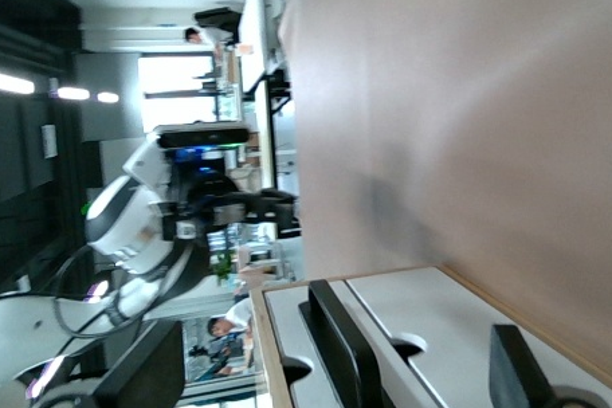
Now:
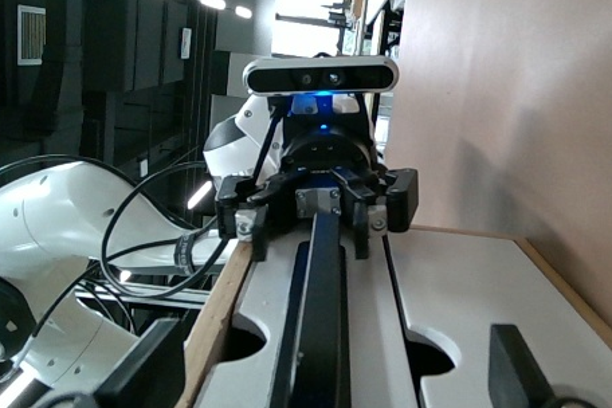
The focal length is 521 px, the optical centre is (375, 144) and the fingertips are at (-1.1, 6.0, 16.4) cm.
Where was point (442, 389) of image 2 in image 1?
[424, 366]
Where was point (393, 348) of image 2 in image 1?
[386, 349]
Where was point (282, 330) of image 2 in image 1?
[319, 357]
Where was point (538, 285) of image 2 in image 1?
[461, 292]
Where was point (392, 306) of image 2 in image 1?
[373, 324]
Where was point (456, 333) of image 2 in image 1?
[420, 332]
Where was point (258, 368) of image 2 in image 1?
[317, 379]
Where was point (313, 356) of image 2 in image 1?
[360, 353]
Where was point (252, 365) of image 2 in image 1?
[313, 378]
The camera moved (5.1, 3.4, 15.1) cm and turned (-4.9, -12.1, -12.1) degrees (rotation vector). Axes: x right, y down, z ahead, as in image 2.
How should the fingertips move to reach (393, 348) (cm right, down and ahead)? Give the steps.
Match in image 1: (386, 349)
Lens distortion: small
With the camera's turn undone = (386, 349) rotated by (4.9, 12.1, 12.1) degrees = (457, 312)
Disparity in x = 457 - 393 = 64 px
Pixels from centre = 457 - 375 = 82 px
Depth = (focal length * move right - pixels from centre * move ahead) / disparity = (521 * 5.1 - 82 * 15.1) / 64 = (2657.1 - 1238.2) / 64 = 1418.9 / 64 = 22.2 cm
Right of the camera = (x - centre x) * depth / focal length = (393 - 375) * 22.2 / 521 = 0.8 cm
Down from the camera = (y - centre y) * depth / focal length = (348 - 144) * 22.2 / 521 = 8.7 cm
Offset = (right, down, depth) - fingertips = (0.8, 8.7, 22.2) - (-1.1, 6.0, 16.4) = (1.9, 2.7, 5.8) cm
Between the fingers? no
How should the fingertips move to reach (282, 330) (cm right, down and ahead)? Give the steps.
Match in image 1: (319, 357)
Lens distortion: small
With the camera's turn undone = (319, 357) rotated by (4.9, 12.1, 12.1) degrees = (391, 301)
Disparity in x = 391 - 282 = 109 px
Pixels from centre = 391 - 375 = 16 px
Depth = (focal length * move right - pixels from centre * move ahead) / disparity = (521 * 5.1 - 16 * 15.1) / 109 = (2657.1 - 241.6) / 109 = 2415.5 / 109 = 22.2 cm
Right of the camera = (x - centre x) * depth / focal length = (282 - 375) * 22.2 / 521 = -4.0 cm
Down from the camera = (y - centre y) * depth / focal length = (330 - 144) * 22.2 / 521 = 7.9 cm
Offset = (right, down, depth) - fingertips = (-4.0, 7.9, 22.2) - (-1.1, 6.0, 16.4) = (-2.9, 1.9, 5.8) cm
Between the fingers? no
